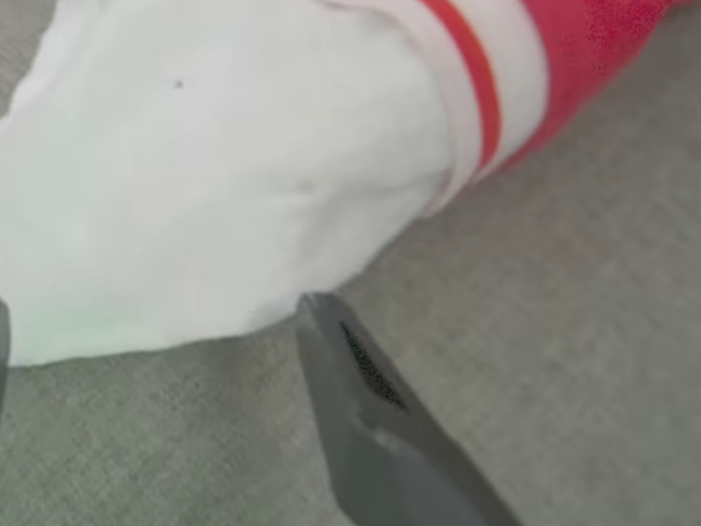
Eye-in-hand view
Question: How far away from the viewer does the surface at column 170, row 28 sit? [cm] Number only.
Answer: 14.2

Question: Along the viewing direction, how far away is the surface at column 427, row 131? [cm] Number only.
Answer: 13.2

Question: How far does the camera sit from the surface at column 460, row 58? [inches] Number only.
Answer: 5.1

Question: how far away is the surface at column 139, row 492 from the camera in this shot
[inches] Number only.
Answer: 5.5

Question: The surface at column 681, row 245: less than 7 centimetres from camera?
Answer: no

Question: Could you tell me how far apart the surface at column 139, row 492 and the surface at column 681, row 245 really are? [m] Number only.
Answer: 0.119

